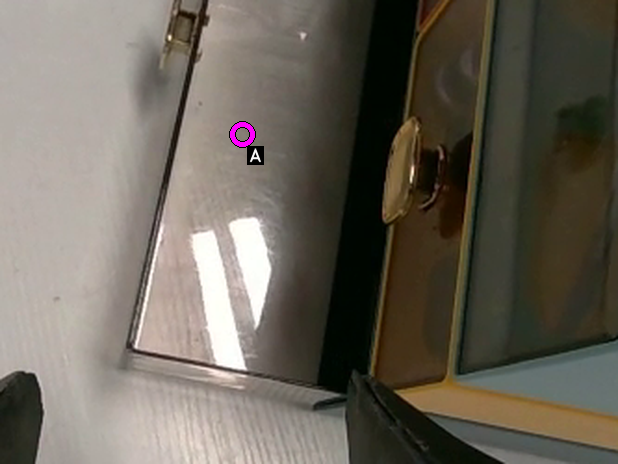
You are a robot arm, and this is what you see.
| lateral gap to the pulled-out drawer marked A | right: 15 millimeters |
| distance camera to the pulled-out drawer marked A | 392 millimeters |
